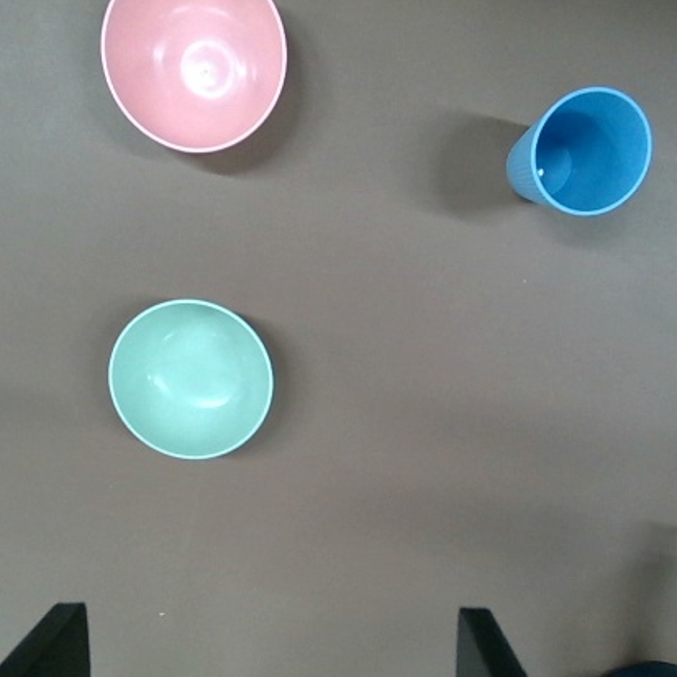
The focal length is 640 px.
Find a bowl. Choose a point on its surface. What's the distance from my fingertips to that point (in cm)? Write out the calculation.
Where the fingertips would meet: at (278, 622), depth ≈ 16.4 cm
Bowl: at (194, 64), depth ≈ 50.1 cm
Forward = object depth - fingertip depth = 50.1 - 16.4 = 33.7 cm
Right of the fingertips ≈ -8.9 cm
Down from the fingertips ≈ -31.9 cm
Distance = √(forward² + right² + down²) = √(33.7² + (-8.9)² + (-31.9)²) = 47.2 cm
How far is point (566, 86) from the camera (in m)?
0.519
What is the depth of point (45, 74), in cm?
51.2
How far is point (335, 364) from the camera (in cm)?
57.8
